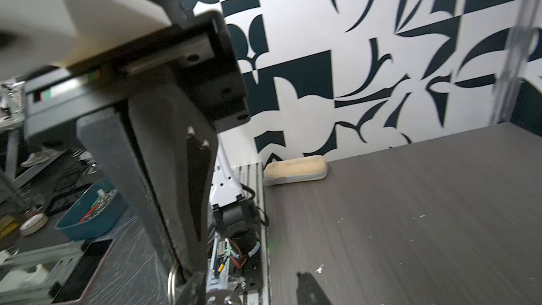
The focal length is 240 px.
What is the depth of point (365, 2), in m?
0.592
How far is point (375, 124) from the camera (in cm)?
75.0
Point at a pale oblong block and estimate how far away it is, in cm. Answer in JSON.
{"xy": [295, 169], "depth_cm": 68.2}
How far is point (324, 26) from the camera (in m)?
0.619
